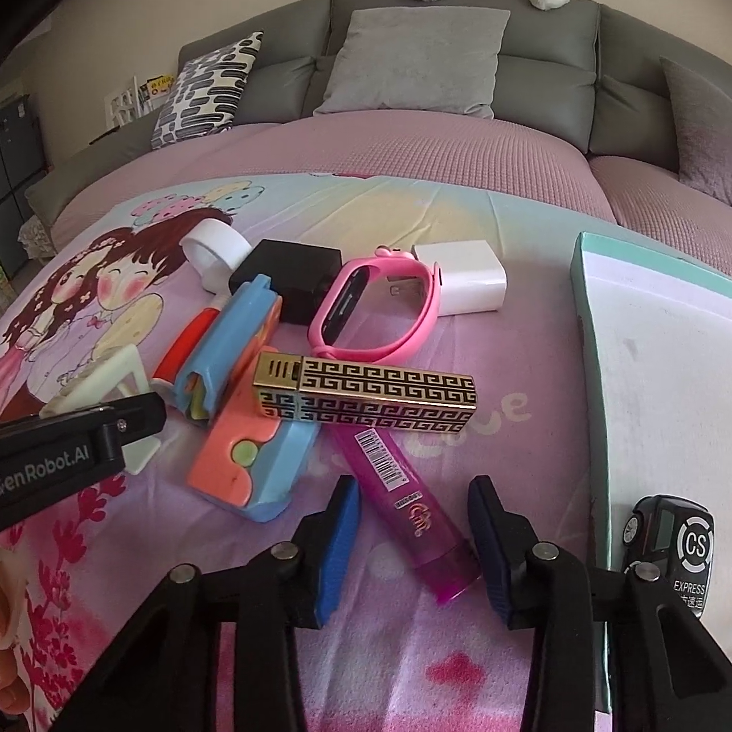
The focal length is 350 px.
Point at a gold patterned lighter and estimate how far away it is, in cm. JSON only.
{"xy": [370, 394], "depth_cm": 11.7}
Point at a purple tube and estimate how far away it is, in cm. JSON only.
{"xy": [404, 504], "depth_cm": 11.3}
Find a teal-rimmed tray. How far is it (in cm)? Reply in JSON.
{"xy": [591, 334], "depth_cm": 13.8}
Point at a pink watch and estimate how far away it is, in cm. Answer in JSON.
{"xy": [372, 307], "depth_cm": 18.0}
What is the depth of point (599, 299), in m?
0.18
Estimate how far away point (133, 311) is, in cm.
19.1
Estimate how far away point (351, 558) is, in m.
0.11
